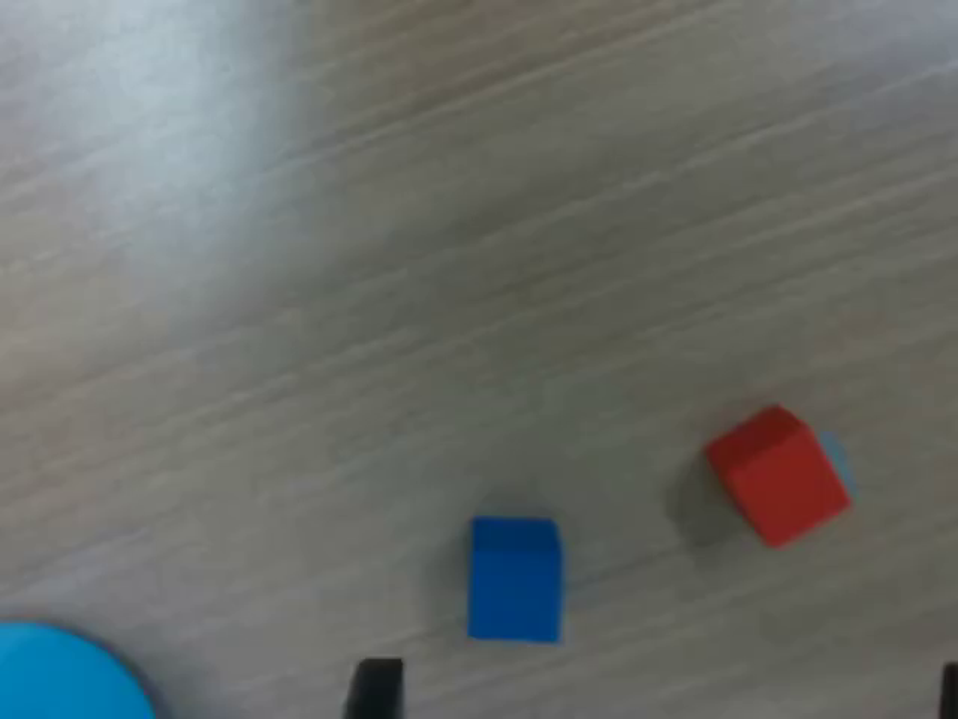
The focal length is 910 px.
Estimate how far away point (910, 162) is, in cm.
25.6
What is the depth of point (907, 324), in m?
0.263
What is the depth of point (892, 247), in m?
0.260
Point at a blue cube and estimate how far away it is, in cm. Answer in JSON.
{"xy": [512, 578], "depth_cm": 24.6}
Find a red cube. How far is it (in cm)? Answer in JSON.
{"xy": [777, 474], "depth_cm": 24.4}
